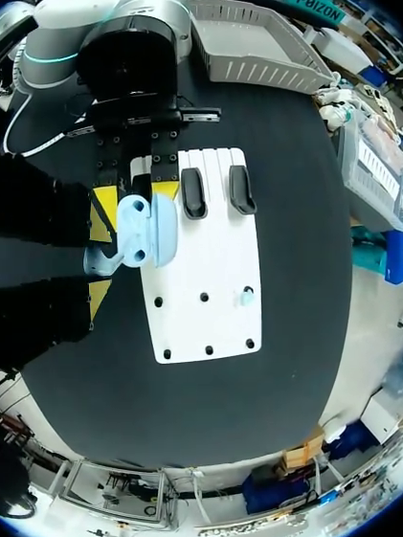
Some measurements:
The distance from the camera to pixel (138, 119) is 125 mm.
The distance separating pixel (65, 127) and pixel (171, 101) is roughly 271 mm.
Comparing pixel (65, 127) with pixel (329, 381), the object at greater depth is pixel (329, 381).
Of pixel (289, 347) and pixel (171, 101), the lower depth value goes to pixel (171, 101).
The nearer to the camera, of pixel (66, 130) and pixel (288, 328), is pixel (66, 130).
